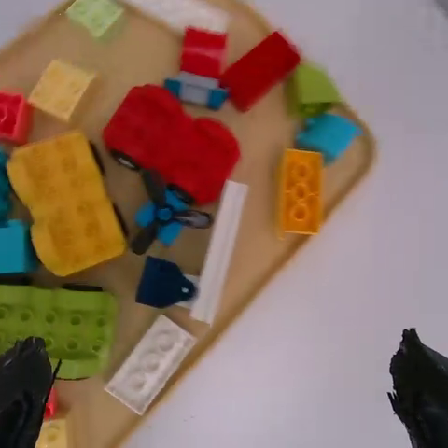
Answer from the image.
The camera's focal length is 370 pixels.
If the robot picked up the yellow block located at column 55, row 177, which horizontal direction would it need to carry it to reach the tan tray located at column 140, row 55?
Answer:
right
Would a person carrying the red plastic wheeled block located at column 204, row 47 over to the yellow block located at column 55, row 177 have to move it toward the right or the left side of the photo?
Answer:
left
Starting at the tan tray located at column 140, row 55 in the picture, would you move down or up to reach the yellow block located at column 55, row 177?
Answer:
down
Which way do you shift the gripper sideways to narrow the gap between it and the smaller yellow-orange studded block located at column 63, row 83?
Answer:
left
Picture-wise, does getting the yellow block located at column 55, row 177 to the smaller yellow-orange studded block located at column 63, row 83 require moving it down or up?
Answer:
up
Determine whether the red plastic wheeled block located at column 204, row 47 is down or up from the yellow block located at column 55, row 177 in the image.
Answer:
up
